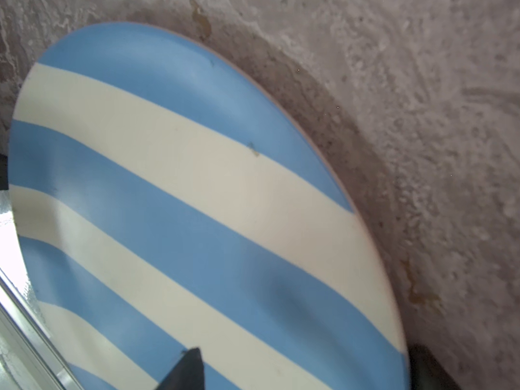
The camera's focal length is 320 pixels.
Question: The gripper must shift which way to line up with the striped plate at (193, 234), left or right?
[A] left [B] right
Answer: [A]

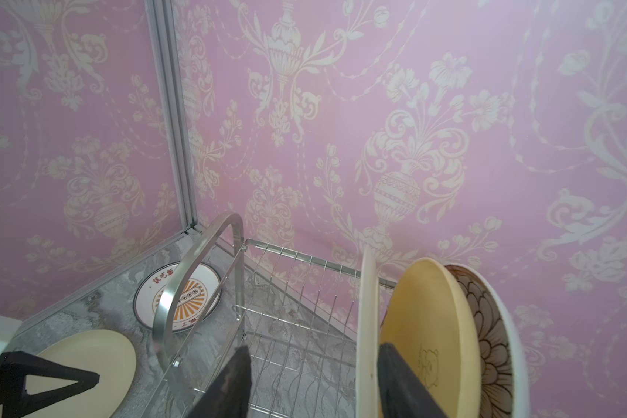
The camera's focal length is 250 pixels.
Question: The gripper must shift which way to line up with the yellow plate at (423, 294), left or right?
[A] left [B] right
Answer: [B]

